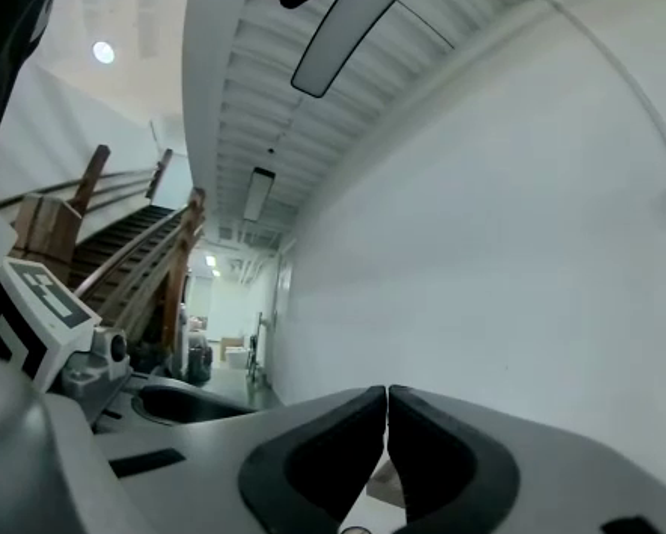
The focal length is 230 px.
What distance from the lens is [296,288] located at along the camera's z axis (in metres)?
2.475

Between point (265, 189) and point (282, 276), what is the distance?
133.2 cm

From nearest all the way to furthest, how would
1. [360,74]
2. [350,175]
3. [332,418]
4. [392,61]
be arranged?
1. [332,418]
2. [392,61]
3. [360,74]
4. [350,175]

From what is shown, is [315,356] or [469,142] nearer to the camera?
[469,142]

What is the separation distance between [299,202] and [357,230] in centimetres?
206.0

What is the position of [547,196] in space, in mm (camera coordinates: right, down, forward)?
(550, -191, 409)

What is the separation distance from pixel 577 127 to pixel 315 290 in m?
1.858

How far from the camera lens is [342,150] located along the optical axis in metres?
2.085

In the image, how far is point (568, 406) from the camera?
0.273m

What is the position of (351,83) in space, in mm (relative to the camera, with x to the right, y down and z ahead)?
(69, -1294, 1356)

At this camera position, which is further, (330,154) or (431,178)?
(330,154)

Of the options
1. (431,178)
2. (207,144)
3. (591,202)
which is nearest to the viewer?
(591,202)

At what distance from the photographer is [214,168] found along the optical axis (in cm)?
248.2

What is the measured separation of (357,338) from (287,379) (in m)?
1.431

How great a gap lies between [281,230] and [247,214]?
38.24 inches

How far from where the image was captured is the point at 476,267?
23.39 inches

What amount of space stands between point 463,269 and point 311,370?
1.394m

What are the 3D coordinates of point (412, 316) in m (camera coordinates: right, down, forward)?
(0.297, 0.191, 0.817)

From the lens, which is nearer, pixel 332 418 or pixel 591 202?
pixel 332 418

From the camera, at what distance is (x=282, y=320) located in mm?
2796

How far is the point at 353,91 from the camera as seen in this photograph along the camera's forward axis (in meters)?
1.419

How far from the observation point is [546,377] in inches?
13.42

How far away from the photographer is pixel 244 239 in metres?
4.299
